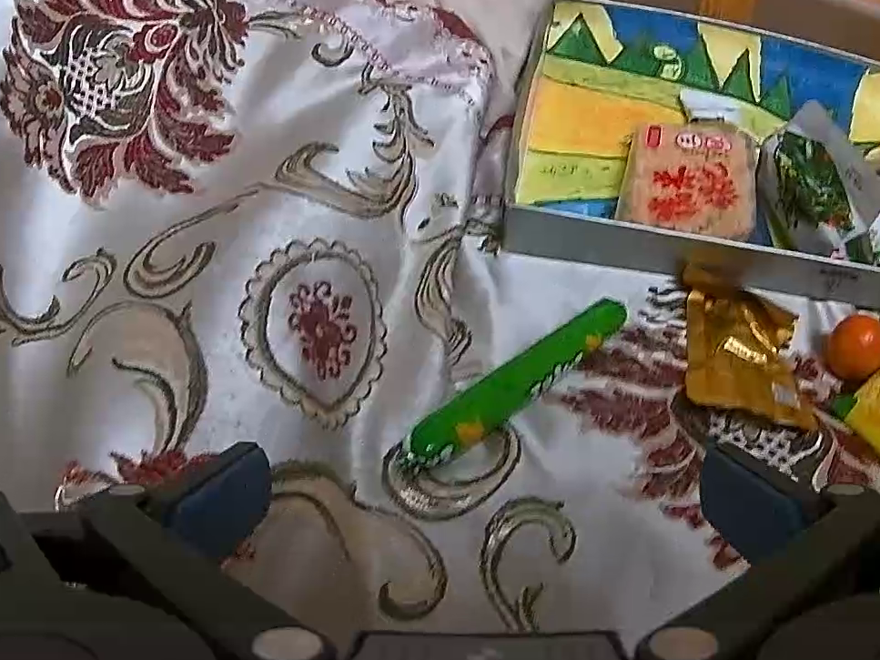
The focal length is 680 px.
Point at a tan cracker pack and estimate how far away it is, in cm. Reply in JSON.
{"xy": [687, 194], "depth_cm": 36.3}
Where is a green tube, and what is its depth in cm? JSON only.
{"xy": [519, 379], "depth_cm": 25.9}
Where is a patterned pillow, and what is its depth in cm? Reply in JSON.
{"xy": [100, 92], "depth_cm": 28.7}
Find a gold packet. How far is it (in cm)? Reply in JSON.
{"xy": [742, 360], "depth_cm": 28.8}
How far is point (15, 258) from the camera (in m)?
0.21
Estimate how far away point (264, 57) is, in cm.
36.9
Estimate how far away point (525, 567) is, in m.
0.20
